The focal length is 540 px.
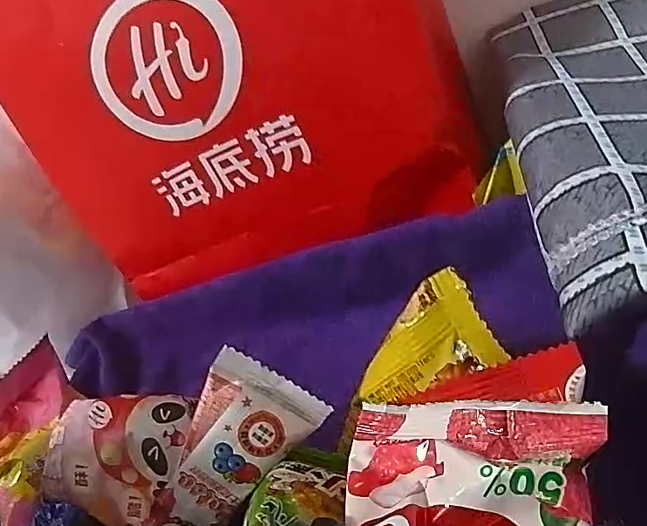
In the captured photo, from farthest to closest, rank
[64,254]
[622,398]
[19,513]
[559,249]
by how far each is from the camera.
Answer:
[64,254] → [19,513] → [559,249] → [622,398]

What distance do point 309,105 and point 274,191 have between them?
51mm

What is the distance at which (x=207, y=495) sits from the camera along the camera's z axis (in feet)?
0.517

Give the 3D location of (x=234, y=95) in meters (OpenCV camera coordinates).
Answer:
(-0.044, -0.079, 0.244)

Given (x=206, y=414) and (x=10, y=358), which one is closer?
(x=206, y=414)

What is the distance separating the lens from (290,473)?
0.488 ft

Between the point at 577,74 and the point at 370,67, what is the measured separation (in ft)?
0.327

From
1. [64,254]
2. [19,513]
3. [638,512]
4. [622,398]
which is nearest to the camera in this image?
[638,512]

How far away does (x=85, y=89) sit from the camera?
0.256 metres

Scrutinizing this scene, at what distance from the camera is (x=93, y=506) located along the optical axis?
0.190 m

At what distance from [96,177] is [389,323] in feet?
0.621

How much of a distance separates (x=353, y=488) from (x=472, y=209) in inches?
6.26

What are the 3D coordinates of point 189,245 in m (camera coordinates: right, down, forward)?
(-0.079, -0.013, 0.310)

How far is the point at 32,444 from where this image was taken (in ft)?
0.702

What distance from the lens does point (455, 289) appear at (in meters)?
0.141

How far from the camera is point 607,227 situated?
0.502 feet

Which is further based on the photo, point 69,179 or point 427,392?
point 69,179

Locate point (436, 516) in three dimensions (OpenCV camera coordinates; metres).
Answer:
(0.021, 0.050, 0.096)

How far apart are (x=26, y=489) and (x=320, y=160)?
202 millimetres

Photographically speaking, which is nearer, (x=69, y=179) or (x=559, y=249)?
(x=559, y=249)

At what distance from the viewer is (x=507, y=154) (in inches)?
9.87

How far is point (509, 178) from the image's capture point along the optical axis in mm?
253

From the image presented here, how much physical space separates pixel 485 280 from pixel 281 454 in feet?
0.392
